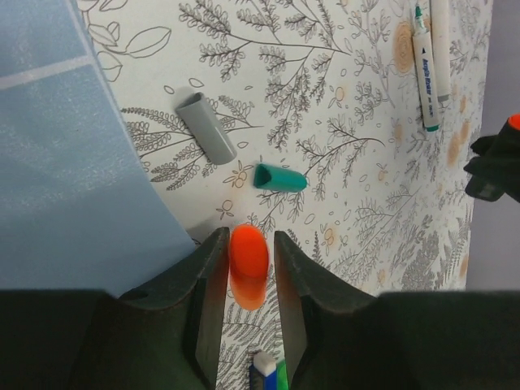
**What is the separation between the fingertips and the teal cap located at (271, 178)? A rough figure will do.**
about 3 centimetres

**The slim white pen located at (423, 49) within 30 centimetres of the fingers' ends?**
yes

